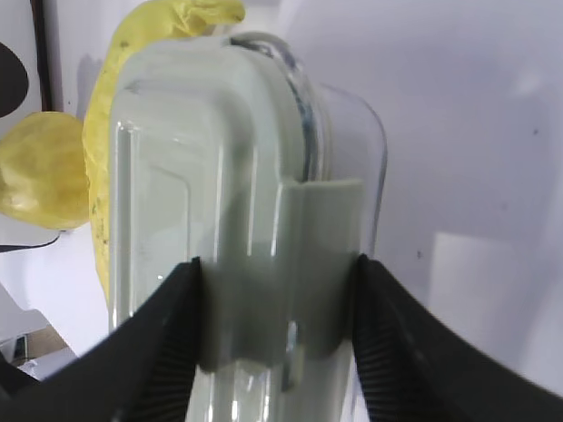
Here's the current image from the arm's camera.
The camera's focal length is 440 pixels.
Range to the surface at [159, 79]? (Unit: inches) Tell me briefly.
The depth is 5.0 in.
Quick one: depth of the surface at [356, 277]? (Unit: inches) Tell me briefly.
4.4 in from the camera.
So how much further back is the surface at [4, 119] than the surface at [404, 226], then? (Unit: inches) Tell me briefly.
My estimate is 6.0 in.
